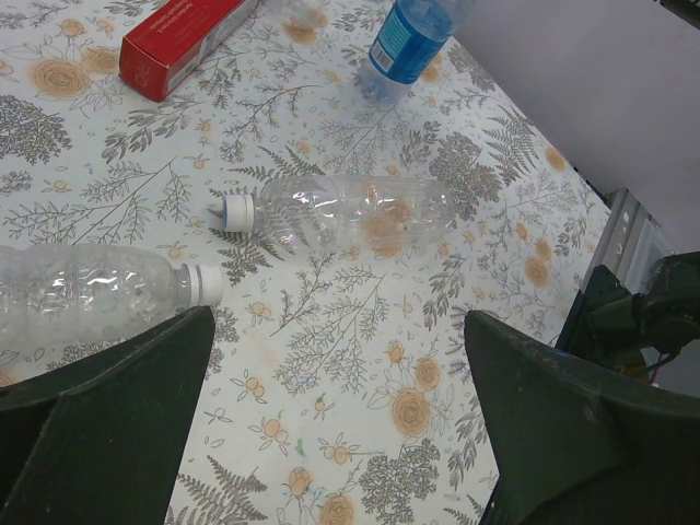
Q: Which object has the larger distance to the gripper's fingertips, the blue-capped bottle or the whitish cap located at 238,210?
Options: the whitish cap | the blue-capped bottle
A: the blue-capped bottle
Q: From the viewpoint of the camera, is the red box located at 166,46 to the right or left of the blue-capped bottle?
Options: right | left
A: left
